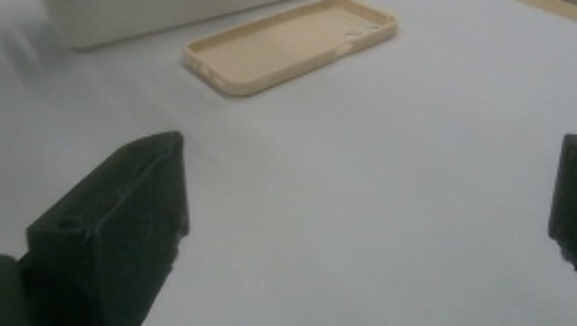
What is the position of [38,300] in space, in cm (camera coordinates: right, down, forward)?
(-3.3, 1.8, 6.8)

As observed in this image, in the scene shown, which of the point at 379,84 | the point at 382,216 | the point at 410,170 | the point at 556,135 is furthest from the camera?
the point at 379,84

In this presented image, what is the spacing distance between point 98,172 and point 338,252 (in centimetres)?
16.5

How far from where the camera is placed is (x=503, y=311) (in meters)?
0.203

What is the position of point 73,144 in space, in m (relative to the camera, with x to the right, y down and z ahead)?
(-0.127, -0.012, 0.294)

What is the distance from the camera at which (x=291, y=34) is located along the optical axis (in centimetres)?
40.0

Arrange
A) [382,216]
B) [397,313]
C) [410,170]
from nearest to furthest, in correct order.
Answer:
[397,313] < [382,216] < [410,170]

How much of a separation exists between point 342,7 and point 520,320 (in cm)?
32.3

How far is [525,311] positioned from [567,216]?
0.429 feet

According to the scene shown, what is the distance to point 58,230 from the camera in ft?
0.211

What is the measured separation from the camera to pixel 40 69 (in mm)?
361

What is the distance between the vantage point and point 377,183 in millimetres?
264

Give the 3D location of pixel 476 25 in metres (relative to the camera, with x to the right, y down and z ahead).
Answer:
(0.170, -0.124, 0.413)

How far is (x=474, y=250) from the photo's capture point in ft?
0.746

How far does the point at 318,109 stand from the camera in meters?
0.318

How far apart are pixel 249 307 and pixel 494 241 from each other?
121mm

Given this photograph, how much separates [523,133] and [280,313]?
19.5cm

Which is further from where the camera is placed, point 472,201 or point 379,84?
point 379,84

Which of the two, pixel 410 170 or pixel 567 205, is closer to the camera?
pixel 567 205

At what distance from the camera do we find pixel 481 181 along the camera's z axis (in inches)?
10.34

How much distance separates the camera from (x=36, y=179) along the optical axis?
271 mm

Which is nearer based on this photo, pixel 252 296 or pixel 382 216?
pixel 252 296

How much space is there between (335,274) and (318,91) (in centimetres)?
15.3
